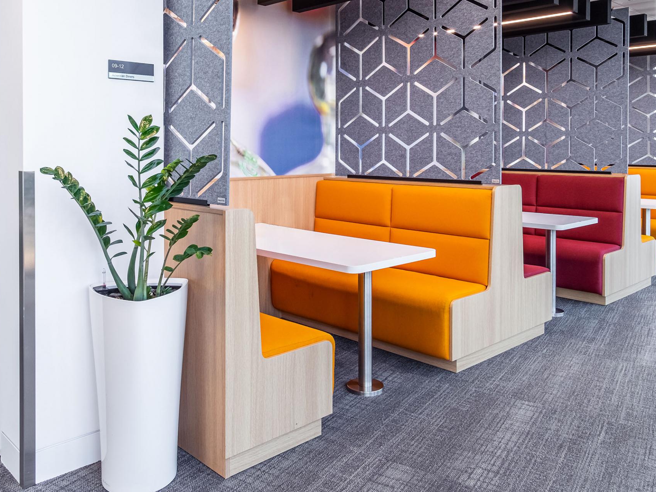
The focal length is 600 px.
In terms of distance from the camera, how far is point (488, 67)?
351cm

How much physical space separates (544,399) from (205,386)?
5.31 feet

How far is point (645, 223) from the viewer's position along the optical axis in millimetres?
5502

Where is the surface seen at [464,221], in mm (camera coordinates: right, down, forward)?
(763, -137, 3378)

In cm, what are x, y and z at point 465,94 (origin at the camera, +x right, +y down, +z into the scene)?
(83, -91, 363)

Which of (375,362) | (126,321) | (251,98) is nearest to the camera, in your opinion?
(126,321)

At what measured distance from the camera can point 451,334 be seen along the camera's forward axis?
306cm

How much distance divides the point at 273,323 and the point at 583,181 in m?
3.37

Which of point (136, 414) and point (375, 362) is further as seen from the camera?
point (375, 362)

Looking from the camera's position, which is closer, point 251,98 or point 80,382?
point 80,382

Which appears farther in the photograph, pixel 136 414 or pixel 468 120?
pixel 468 120

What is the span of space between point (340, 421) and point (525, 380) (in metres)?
1.06

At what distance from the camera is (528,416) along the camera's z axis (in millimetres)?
2656

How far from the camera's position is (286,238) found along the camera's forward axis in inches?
127

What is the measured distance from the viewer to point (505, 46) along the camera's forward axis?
5.71 m

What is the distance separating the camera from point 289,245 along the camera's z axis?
2.98m

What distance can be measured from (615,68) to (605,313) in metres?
2.16

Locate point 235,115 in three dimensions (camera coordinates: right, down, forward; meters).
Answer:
(-0.60, -0.84, 3.90)

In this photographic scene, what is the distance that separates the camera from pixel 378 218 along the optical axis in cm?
386

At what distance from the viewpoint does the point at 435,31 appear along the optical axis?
3.75 metres

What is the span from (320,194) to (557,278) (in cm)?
206

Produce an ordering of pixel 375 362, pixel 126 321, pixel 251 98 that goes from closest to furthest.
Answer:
1. pixel 126 321
2. pixel 375 362
3. pixel 251 98

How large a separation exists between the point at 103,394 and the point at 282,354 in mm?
639
